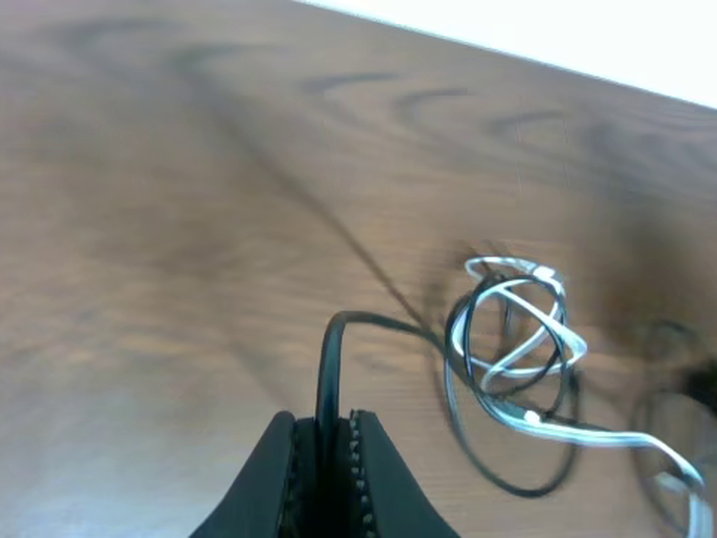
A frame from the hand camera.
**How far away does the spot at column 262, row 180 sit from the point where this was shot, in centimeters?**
I'd estimate 40 cm.

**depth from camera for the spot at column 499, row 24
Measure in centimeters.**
The camera is 52 cm from the spot at column 499, row 24.

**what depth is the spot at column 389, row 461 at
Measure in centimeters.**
Roughly 7 cm from the viewpoint.

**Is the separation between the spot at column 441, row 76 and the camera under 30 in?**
yep

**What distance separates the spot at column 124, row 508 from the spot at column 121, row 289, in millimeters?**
I get 145 mm.

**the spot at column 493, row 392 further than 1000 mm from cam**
nope

